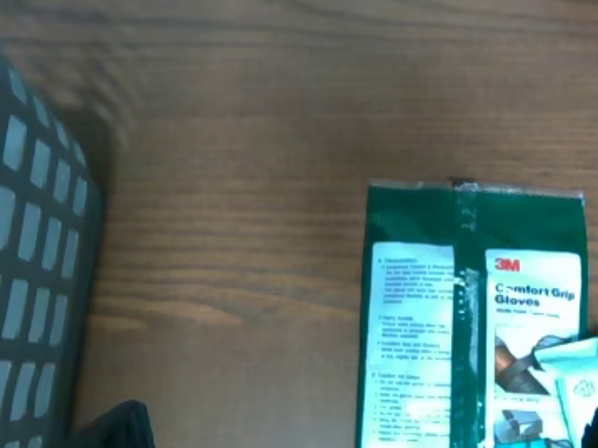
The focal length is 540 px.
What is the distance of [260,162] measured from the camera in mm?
374

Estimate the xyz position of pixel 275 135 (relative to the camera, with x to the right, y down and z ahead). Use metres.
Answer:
(-0.015, -0.060, 0.378)

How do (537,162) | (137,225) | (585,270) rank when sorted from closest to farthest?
(585,270) → (537,162) → (137,225)

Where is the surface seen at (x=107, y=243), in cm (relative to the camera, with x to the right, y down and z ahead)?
(-12.4, 1.3, 37.1)

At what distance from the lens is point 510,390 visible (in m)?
0.294

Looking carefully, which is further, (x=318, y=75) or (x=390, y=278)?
(x=318, y=75)

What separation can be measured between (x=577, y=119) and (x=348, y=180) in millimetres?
162

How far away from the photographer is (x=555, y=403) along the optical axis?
0.939 feet

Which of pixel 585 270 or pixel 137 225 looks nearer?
pixel 585 270

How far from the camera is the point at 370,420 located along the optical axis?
1.006 ft

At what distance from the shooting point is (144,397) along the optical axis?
0.337m

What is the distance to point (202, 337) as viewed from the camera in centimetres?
34.3

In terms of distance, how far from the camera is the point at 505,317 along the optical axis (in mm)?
308

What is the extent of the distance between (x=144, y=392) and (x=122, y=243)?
9.7 cm

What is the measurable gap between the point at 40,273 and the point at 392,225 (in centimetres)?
19.8

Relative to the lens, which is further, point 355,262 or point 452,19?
point 452,19

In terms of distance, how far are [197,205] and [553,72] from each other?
0.863 feet

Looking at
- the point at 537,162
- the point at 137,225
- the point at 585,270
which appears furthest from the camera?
the point at 137,225

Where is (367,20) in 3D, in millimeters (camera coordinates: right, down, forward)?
(51, -148, 396)

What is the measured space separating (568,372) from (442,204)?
12.7 cm

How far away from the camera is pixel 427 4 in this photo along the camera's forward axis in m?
0.394

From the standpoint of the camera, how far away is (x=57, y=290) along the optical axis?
0.992 feet

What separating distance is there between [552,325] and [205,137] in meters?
0.257
